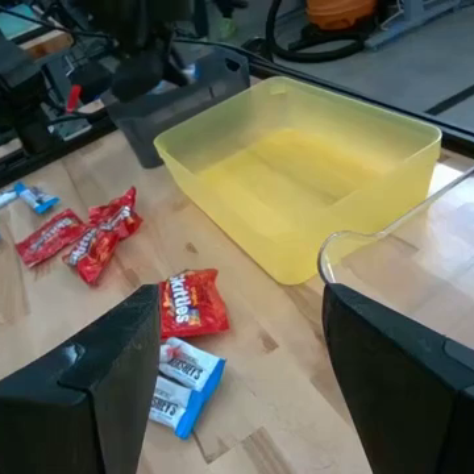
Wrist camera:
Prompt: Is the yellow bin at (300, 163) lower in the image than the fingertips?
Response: no

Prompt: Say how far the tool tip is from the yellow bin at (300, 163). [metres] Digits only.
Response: 0.377

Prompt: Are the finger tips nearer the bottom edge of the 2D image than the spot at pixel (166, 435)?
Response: no

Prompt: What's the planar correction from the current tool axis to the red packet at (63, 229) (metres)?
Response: left 0.176 / down 0.106

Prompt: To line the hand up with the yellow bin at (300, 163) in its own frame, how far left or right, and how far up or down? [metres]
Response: right 0.084 / down 0.035

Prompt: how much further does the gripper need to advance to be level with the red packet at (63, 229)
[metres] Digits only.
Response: 0.350

